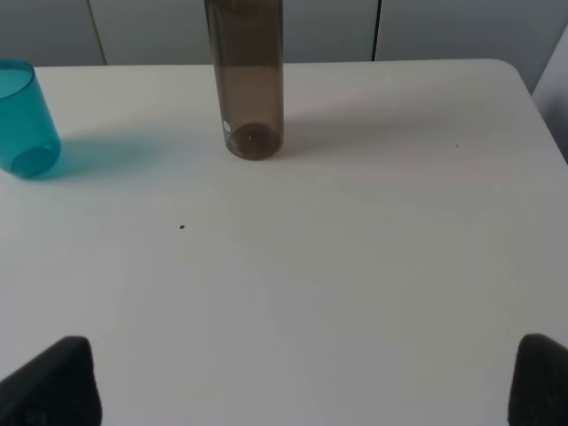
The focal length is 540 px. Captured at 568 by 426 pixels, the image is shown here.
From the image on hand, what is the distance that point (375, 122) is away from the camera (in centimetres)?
57.7

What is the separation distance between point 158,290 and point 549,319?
12.08 inches

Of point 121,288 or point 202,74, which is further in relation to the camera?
point 202,74

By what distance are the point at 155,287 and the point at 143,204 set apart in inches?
3.75

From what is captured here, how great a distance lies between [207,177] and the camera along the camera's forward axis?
1.715 feet

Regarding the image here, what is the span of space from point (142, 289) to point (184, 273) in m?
0.035

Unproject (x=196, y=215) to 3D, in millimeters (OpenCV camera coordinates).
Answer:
(-81, 1, 492)

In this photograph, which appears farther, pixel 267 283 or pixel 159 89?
pixel 159 89

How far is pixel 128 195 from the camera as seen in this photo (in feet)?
1.664

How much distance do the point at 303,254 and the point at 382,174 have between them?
12.7cm

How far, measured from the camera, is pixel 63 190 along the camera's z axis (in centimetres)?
51.2

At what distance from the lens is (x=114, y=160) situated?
53.8 centimetres

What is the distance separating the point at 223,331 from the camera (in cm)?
41.1

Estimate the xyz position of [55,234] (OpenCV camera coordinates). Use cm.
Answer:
(-20.2, 1.8, 47.7)

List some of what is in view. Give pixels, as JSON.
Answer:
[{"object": "bottle", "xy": [247, 80]}]

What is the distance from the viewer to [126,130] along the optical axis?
56.7 cm

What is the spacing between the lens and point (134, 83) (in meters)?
0.617
